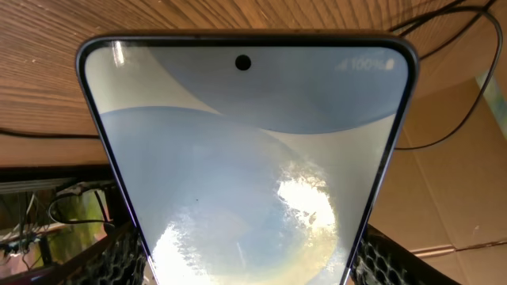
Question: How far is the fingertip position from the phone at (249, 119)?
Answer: 49 millimetres

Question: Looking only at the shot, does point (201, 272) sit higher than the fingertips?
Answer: no

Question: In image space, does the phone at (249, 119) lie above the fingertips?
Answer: yes

